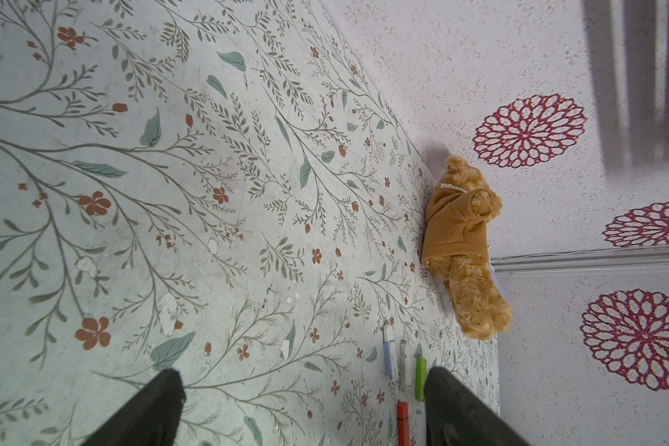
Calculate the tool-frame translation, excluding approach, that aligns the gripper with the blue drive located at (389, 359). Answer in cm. right by 10.7cm, then down by 24.2cm
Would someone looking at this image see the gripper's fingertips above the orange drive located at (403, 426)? yes
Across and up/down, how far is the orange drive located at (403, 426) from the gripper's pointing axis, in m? right by 0.127m, then down by 0.320m
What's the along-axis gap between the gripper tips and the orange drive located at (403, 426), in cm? about 16.4cm
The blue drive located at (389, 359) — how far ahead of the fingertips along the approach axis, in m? about 0.202m
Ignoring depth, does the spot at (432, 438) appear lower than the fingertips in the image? yes
